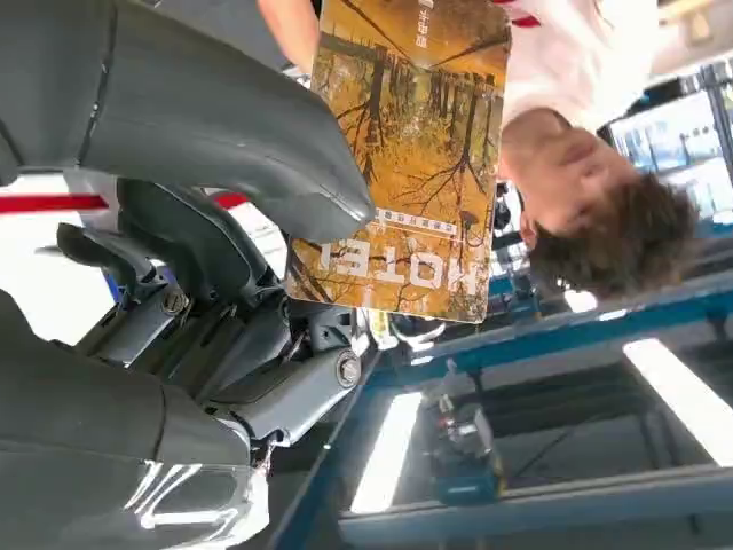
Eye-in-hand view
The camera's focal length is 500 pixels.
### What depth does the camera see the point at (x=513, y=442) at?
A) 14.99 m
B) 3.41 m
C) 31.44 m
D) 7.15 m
B

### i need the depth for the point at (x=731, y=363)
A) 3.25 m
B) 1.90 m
A

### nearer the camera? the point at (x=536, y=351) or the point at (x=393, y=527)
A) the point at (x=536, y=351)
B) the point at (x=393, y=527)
B

